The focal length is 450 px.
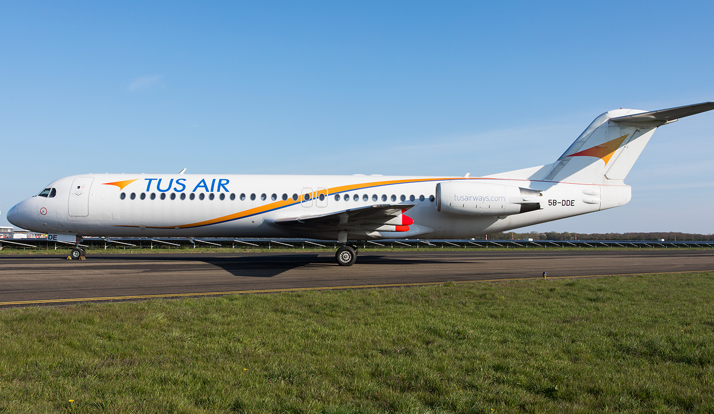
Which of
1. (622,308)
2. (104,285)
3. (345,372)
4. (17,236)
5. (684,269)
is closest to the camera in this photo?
(345,372)

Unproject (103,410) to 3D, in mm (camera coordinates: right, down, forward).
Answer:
(-2079, 1674, 3718)

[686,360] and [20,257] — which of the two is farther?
[20,257]

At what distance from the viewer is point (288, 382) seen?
175 inches

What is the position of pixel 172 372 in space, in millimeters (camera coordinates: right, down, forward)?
(-1895, 1701, 4628)

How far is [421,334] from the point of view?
6.42 metres

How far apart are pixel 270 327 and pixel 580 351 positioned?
13.9 ft

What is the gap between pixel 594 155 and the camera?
1966cm

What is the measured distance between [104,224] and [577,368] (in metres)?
20.3

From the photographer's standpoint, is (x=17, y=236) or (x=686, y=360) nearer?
(x=686, y=360)

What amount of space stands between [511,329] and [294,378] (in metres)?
3.71

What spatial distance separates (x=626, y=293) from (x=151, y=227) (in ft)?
59.5

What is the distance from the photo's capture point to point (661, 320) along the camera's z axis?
752 centimetres

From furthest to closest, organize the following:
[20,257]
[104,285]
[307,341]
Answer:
[20,257] > [104,285] > [307,341]

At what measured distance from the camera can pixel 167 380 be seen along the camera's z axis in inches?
175

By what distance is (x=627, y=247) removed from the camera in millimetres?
46854

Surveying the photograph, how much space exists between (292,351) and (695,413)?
406 centimetres

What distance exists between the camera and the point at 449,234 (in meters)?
20.2

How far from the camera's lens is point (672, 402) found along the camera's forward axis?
3980 mm

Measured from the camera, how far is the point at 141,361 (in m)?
5.08

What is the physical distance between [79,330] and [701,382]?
25.1ft

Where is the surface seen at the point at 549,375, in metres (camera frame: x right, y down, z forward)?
(2.00, 1.75, 4.62)

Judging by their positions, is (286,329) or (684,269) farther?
(684,269)
